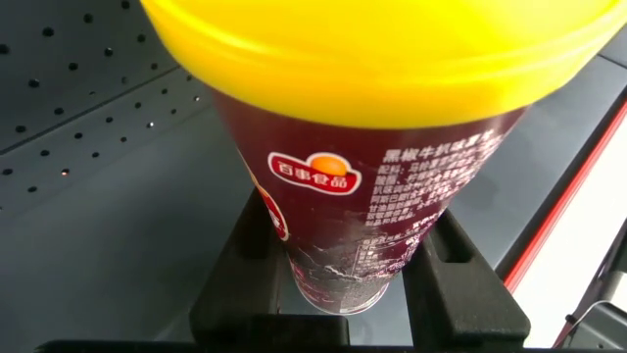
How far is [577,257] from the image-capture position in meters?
0.408

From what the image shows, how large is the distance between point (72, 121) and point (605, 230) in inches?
24.21

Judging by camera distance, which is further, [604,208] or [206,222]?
[604,208]

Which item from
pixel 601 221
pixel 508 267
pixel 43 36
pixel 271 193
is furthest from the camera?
pixel 601 221

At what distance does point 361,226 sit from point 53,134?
0.837 ft

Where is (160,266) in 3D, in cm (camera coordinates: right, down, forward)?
(-11.3, 6.3, 23.4)

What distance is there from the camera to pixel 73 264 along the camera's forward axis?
0.228 metres

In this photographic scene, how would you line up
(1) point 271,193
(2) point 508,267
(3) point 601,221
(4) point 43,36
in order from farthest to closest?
(3) point 601,221 > (2) point 508,267 > (4) point 43,36 > (1) point 271,193

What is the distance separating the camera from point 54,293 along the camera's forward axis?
0.217 m

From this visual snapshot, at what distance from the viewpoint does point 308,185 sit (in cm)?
5.5

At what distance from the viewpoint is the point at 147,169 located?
0.274 meters

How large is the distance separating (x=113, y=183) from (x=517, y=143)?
389 mm

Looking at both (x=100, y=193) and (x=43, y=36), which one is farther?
(x=100, y=193)

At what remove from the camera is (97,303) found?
217mm

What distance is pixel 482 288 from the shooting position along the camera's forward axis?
7.6 centimetres

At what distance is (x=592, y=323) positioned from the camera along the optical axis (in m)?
0.372

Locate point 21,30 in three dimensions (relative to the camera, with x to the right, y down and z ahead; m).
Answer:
(-0.165, -0.084, 0.178)

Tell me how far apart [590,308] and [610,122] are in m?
0.219

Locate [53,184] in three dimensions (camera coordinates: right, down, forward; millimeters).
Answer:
(-202, 3, 246)

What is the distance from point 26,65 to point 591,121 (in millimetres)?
523

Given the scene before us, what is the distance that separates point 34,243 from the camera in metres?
0.232

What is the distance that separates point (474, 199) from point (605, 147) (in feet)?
0.584

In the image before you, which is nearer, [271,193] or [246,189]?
[271,193]
